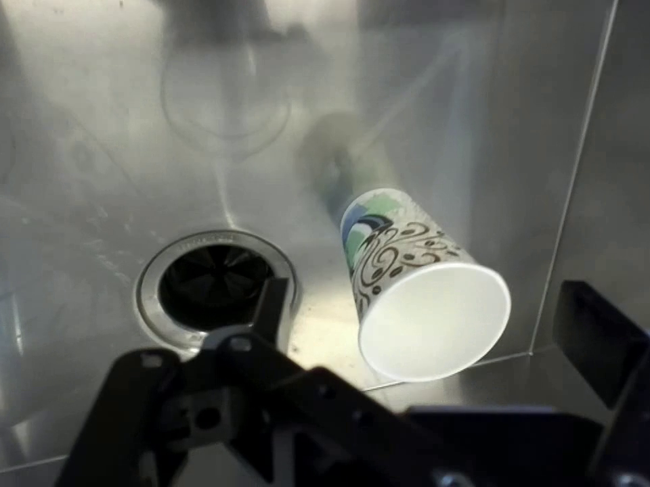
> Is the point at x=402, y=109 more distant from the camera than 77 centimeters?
no
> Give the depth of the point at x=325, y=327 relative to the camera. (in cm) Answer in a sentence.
From the lens, the point at x=325, y=327 is about 42.4 centimeters away.
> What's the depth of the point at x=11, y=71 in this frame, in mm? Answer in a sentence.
From where the picture was taken, the point at x=11, y=71 is about 261 millimeters away.
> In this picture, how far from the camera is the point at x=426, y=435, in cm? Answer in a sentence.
The z-distance from the camera to the point at x=426, y=435 is 7.7 centimeters.
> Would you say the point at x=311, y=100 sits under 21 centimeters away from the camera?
no
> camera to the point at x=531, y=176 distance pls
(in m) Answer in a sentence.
The camera is separated from the point at x=531, y=176 by 0.378 meters.
